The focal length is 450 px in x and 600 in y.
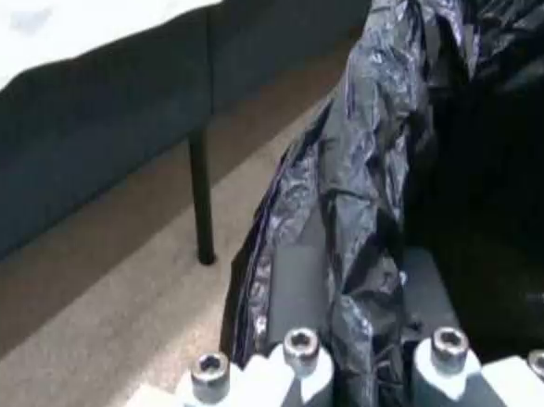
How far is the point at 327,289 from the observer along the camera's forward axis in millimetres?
104

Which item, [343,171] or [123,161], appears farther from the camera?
[123,161]

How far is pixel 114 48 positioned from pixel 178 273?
0.316 metres

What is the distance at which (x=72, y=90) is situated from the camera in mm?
409

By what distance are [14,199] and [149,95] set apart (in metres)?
0.151

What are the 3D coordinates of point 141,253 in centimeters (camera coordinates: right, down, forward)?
(-19.8, 5.9, 70.8)

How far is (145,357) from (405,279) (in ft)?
1.761

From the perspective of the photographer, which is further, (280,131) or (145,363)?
(280,131)

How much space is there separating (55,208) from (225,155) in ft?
1.546

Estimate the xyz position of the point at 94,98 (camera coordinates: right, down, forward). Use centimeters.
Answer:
(-16.1, -7.2, 43.2)

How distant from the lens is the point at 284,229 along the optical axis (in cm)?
12.5

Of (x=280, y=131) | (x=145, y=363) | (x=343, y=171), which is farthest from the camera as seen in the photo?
(x=280, y=131)

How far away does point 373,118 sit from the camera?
0.119 meters

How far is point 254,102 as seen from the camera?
102.5 cm

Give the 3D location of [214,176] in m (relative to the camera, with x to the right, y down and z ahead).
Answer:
(-0.102, -0.037, 0.843)

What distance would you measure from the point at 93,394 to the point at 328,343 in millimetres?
535

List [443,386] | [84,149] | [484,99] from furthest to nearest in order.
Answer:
[84,149] → [484,99] → [443,386]

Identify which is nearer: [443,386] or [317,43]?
[443,386]

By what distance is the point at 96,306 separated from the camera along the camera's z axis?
63.9 cm

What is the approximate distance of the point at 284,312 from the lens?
3.99 inches

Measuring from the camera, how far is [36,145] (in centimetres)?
39.9

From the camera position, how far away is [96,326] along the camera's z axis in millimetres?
618

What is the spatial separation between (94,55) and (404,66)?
1.146ft
